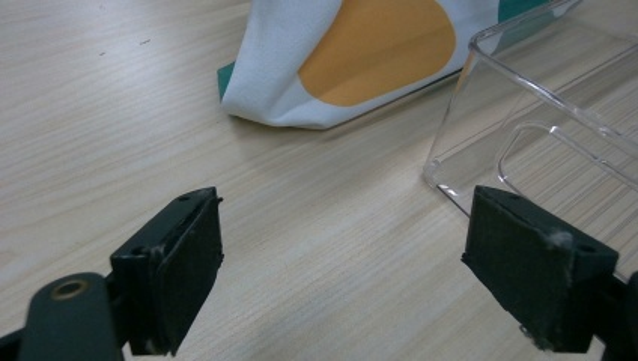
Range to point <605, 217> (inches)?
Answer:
about 6.7 inches
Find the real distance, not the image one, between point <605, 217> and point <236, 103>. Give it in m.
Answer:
about 0.212 metres
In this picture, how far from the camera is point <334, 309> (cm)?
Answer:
about 14.1 centimetres
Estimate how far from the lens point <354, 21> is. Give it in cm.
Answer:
about 18.5 centimetres
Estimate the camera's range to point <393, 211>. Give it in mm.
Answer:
about 172 millimetres
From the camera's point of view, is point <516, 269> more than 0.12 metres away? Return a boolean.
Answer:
false
